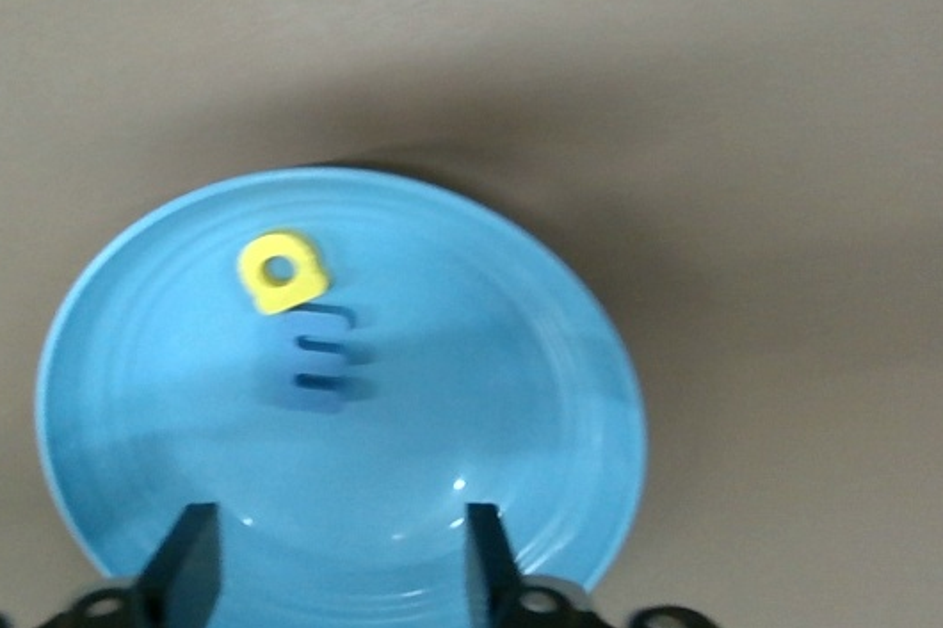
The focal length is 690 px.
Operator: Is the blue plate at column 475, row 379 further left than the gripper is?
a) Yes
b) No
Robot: b) No
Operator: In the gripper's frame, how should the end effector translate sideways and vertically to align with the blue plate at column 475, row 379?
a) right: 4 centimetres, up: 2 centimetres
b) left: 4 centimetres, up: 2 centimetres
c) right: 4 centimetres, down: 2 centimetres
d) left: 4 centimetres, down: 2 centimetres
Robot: a) right: 4 centimetres, up: 2 centimetres
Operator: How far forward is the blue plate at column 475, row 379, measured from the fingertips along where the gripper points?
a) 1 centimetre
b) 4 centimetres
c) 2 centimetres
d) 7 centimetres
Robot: d) 7 centimetres
